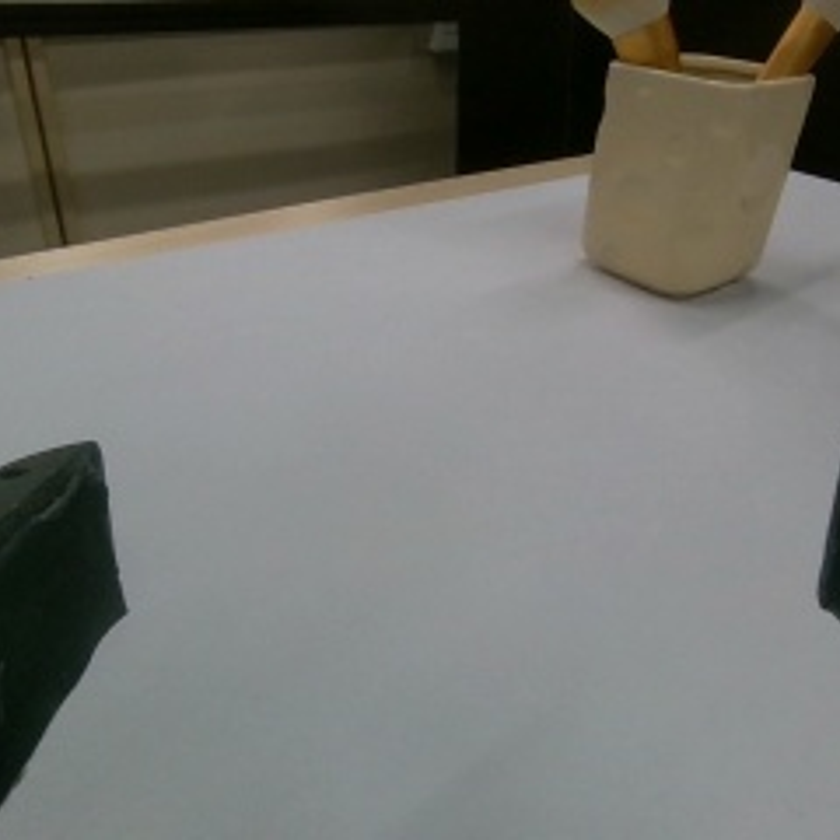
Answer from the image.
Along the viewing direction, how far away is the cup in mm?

Approximately 358 mm.

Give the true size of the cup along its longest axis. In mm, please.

136 mm or so.

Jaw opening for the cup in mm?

95 mm or so.

